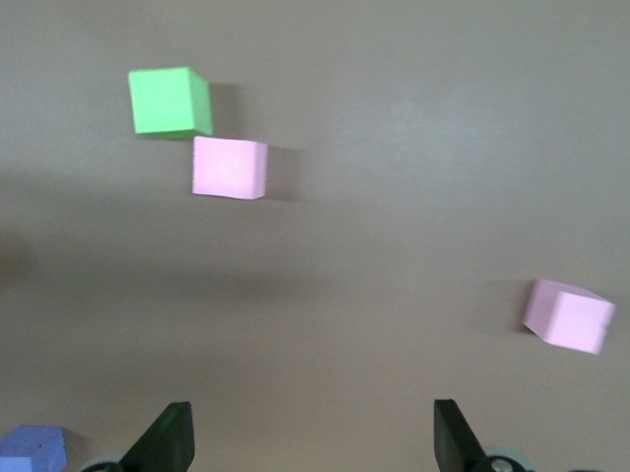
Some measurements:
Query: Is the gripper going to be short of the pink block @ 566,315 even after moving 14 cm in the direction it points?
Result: yep
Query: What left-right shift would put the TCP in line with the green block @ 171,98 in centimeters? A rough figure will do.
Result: 16 cm left
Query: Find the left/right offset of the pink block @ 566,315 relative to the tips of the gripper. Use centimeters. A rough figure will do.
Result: 26 cm right
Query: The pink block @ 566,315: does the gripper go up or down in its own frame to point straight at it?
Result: down
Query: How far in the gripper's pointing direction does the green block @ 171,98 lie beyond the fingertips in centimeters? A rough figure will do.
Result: 27 cm
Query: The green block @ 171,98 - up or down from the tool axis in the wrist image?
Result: up
